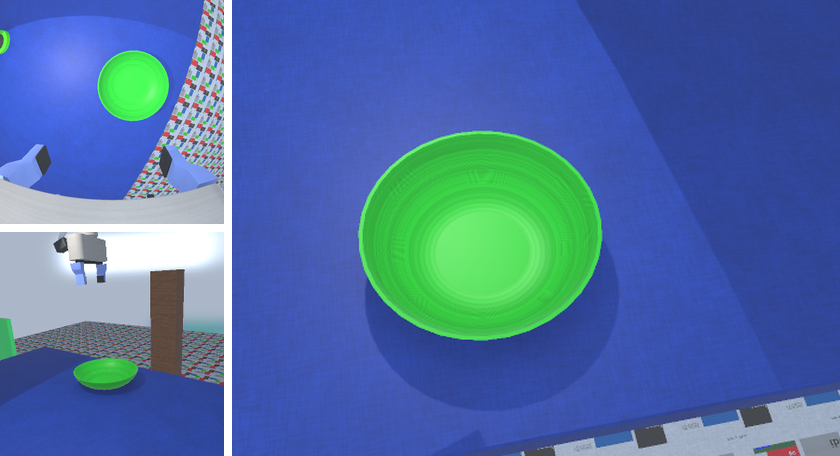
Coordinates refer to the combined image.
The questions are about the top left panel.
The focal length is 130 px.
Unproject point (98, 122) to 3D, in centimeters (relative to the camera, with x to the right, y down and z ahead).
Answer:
(-4.5, 3.4, 41.9)

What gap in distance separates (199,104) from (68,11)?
1626 mm

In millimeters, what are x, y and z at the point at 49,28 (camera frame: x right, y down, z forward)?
(-190, -254, 306)

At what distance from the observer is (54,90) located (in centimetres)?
38.0

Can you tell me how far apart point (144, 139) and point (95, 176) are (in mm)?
271

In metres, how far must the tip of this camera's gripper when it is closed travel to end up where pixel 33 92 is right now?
0.393

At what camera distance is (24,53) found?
33.3 cm

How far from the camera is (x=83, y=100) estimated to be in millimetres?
392

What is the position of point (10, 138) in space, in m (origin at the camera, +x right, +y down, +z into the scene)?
(-0.468, 0.123, 0.462)

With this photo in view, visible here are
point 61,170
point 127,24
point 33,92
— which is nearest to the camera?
point 127,24

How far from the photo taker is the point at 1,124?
17.14 inches

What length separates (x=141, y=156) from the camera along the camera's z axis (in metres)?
0.471

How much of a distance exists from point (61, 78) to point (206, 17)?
1716 millimetres

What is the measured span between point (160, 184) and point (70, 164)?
78.32 inches

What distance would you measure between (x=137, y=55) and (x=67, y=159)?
1.490 feet

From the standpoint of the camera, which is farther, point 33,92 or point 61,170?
point 61,170

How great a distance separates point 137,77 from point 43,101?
31.2 centimetres

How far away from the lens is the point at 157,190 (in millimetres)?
1965

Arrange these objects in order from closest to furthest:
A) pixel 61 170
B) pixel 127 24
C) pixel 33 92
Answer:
pixel 127 24 → pixel 33 92 → pixel 61 170

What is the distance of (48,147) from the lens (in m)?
0.466

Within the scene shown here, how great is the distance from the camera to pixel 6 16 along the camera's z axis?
271 millimetres

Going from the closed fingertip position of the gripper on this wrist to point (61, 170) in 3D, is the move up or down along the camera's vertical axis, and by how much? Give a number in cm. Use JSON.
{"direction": "down", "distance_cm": 22.5}

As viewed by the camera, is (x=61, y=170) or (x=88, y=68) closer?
(x=88, y=68)

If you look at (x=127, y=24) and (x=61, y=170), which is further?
(x=61, y=170)

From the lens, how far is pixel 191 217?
3.3cm

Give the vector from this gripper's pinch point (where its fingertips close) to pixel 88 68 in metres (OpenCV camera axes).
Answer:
(-0.060, -0.161, 0.253)

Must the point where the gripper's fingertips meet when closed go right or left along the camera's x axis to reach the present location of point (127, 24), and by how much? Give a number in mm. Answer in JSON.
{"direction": "right", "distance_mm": 51}
